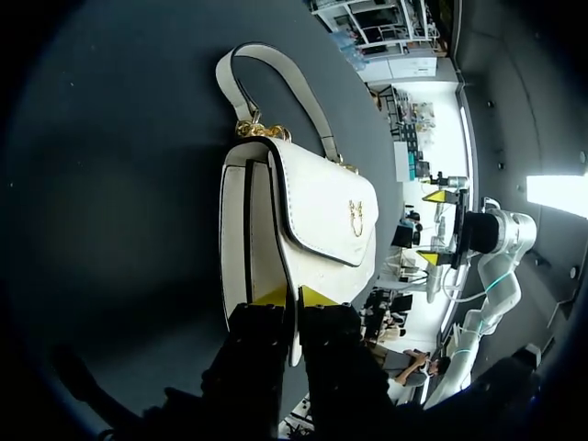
Input: Quick one: depth of point (446,172)?
a. 3525 mm
b. 5185 mm
c. 11223 mm
d. 7629 mm
Output: a
Input: So is point (323,236) further from the camera than 300 mm, would you say?
a. No
b. Yes
Output: a
Input: From this vantage point, how far off is point (321,228)?
a. 121 mm
b. 58 mm
Output: a
Input: Check whether the distance from the camera to point (245,243) is below 80 mm.
a. Yes
b. No
Output: b
Input: How much distance separates the camera from point (207,231)?
a. 114 mm
b. 181 mm
c. 45 mm
d. 72 mm
Output: a
Input: Which is farther from the spot the photo was taken from, point (159,333) or point (419,149)?
a. point (159,333)
b. point (419,149)
Output: b
